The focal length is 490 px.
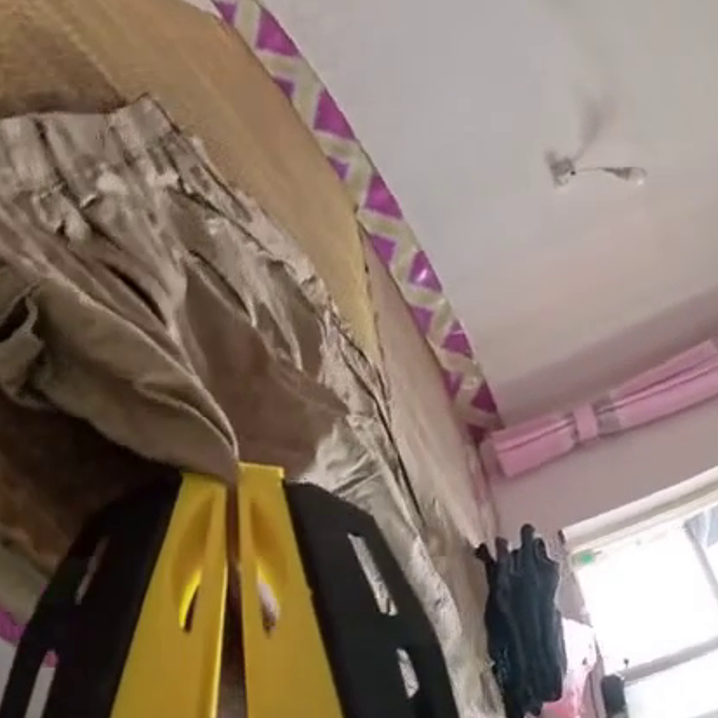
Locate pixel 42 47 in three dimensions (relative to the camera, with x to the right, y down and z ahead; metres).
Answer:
(-0.297, -0.345, 0.391)

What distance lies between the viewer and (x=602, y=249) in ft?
8.44

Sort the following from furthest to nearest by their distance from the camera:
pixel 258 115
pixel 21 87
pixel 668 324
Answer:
pixel 668 324
pixel 258 115
pixel 21 87

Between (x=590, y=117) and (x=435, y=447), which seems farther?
(x=590, y=117)

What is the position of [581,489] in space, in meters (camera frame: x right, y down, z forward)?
(1.266, 0.662, 2.574)

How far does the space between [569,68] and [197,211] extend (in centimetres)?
235.8

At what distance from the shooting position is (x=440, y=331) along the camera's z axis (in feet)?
9.17

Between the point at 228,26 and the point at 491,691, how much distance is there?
2.46 meters

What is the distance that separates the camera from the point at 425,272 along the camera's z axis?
8.582 ft

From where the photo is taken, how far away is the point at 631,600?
2.12m

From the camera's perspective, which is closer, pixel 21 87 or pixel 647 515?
pixel 21 87

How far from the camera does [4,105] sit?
11.68 inches

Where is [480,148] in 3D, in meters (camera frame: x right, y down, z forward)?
(0.612, -1.016, 2.302)

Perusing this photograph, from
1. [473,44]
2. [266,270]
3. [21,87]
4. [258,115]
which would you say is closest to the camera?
[21,87]

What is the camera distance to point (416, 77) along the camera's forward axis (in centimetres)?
211.3

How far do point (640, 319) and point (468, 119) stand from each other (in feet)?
5.01

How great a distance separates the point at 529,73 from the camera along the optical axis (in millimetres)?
2108

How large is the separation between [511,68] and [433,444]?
181.6 centimetres

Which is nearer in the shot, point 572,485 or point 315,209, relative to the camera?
point 315,209

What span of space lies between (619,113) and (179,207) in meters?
2.54

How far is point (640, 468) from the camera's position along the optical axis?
8.203 ft

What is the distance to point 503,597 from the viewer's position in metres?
1.15

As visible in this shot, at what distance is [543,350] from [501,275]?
21.53 inches
